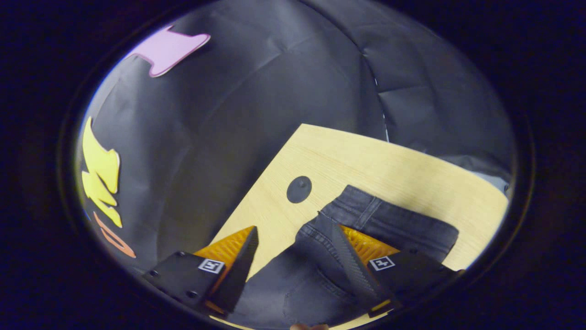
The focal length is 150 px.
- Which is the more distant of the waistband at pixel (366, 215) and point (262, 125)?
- Point (262, 125)
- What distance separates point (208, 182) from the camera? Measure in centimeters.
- Roughly 31.8 centimeters
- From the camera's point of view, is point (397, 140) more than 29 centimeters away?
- Yep
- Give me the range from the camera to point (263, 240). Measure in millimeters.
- Roughly 234 millimeters
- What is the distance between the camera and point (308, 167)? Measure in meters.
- Roughly 0.265 meters
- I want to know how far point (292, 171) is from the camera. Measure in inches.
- Roughly 11.3 inches
